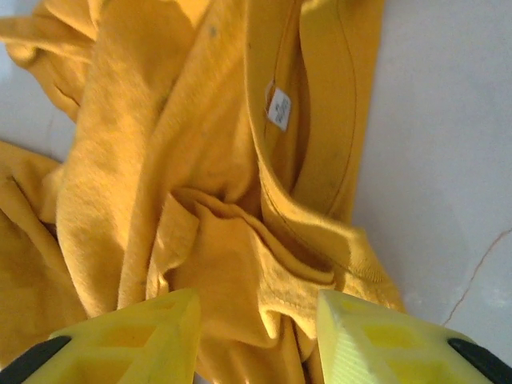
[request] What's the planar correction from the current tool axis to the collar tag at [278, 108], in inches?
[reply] 0.3 inches right, then 1.7 inches up.
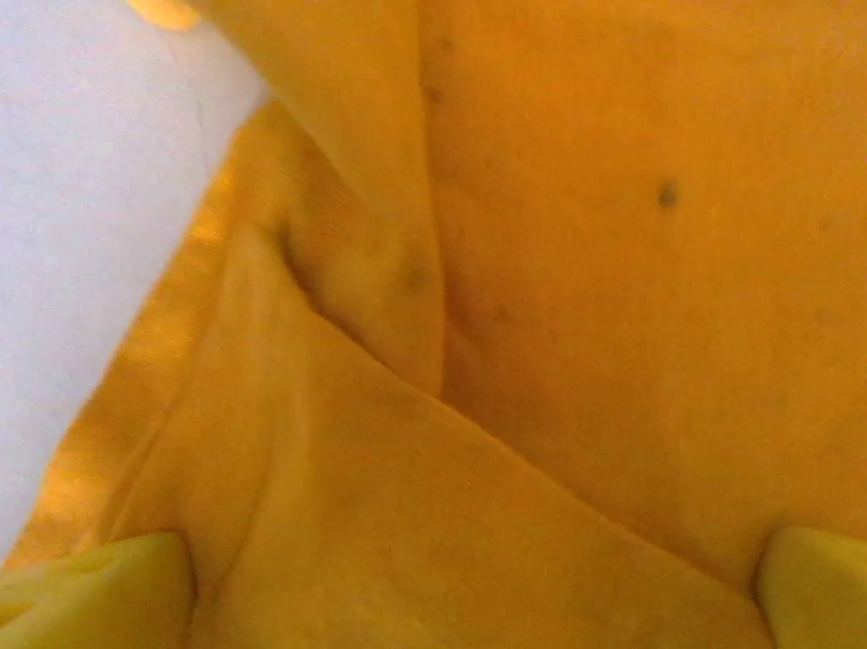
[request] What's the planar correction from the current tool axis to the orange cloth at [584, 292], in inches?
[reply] 0.7 inches right, then 1.6 inches up.
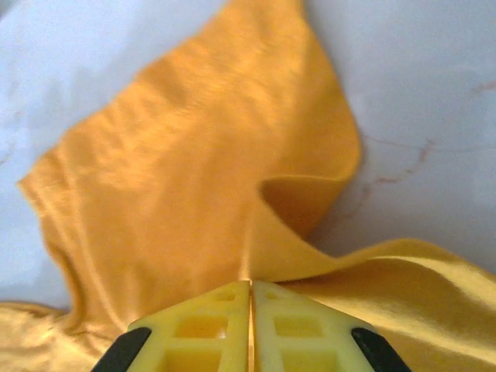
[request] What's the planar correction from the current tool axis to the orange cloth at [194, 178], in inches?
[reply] 0.8 inches left, then 0.9 inches up.
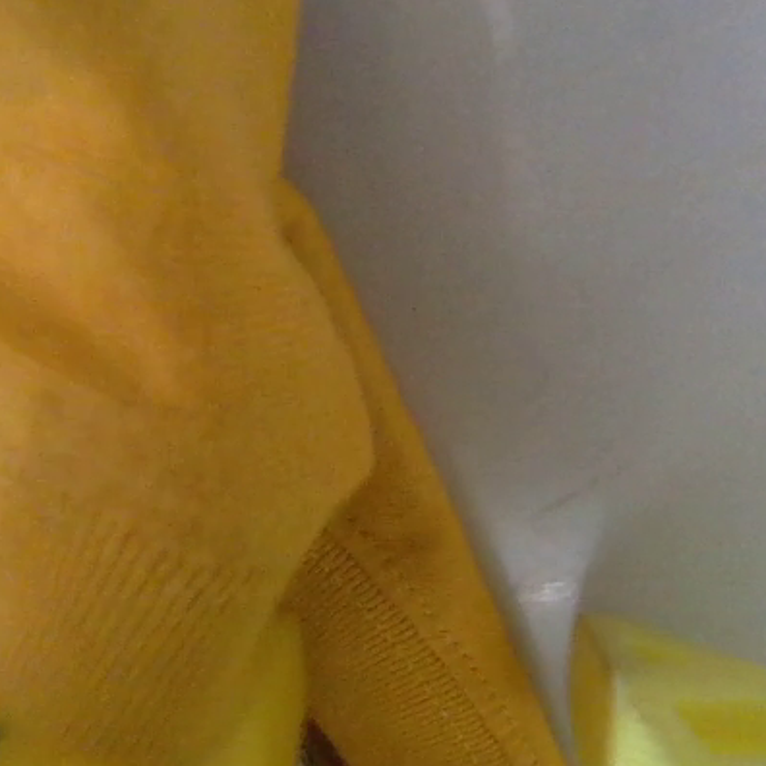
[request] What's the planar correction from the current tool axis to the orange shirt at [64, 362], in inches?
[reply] 1.3 inches left, then 1.8 inches up.
